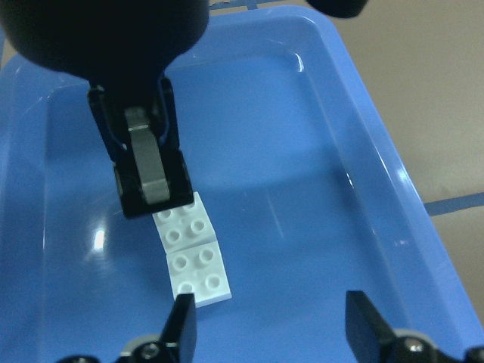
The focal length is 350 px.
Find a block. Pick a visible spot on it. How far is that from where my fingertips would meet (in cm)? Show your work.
Where the fingertips would meet: at (269, 308), depth ≈ 16.0 cm
Block: at (195, 268), depth ≈ 20.7 cm
Ahead = object depth − fingertip depth = 20.7 − 16.0 = 4.7 cm
Right of the fingertips ≈ -4.0 cm
Down from the fingertips ≈ -0.7 cm
Distance = √(ahead² + right² + down²) = √(4.7² + (-4.0)² + (-0.7)²) = 6.2 cm
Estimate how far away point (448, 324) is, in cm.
18.8
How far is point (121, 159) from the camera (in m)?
0.14
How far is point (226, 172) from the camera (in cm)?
25.8
